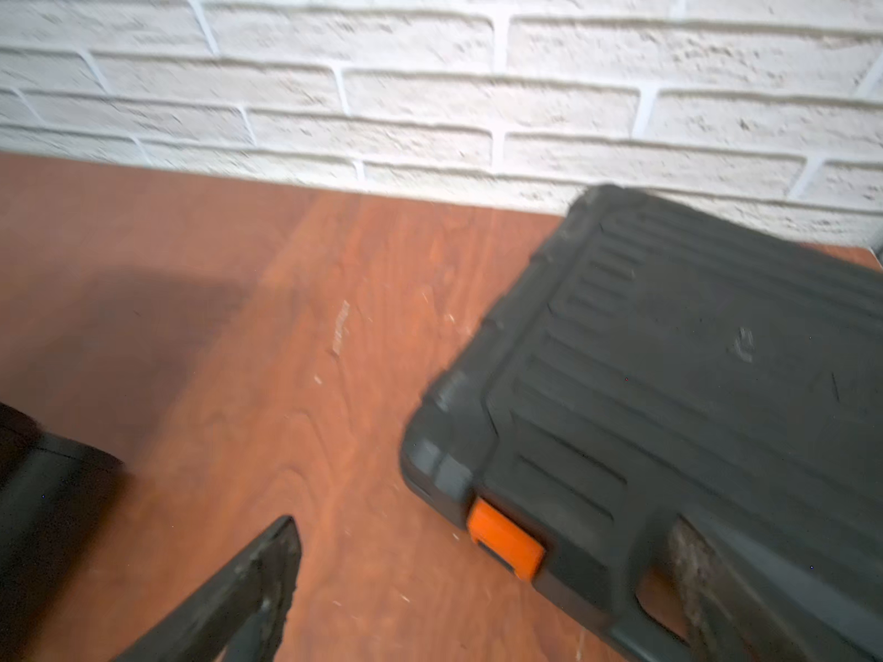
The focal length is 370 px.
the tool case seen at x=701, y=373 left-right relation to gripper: right
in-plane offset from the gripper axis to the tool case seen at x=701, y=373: right by 11 centimeters, down by 2 centimeters
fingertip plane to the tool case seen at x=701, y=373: 11 centimeters
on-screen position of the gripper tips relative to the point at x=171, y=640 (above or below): above
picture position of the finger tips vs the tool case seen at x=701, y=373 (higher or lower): lower
